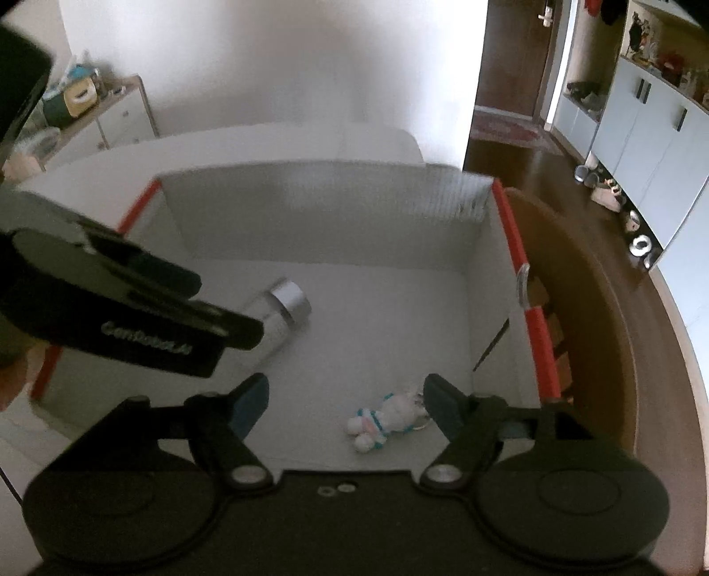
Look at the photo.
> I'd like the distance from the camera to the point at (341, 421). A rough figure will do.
Approximately 214 millimetres.
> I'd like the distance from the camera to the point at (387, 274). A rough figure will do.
Approximately 289 millimetres.
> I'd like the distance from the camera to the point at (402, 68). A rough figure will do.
Approximately 888 millimetres.
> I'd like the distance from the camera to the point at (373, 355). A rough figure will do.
Approximately 243 millimetres.
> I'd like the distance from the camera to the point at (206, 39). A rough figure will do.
Approximately 785 millimetres.
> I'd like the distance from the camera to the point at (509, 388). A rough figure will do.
Approximately 157 millimetres.
